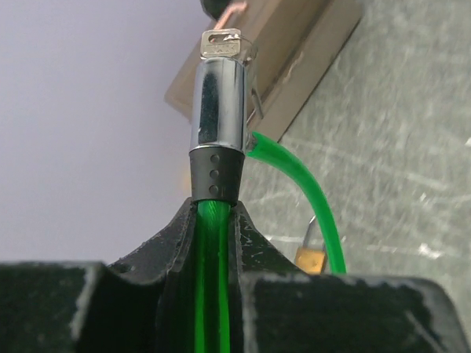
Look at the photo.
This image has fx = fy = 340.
How wide should I open the fingers to get around the key? Use centimetres. Number only.
=> 1.7
Between the chrome lock barrel at x=217, y=102 and the key at x=222, y=45, how far is it? Use centimetres. Number only.
=> 2.8
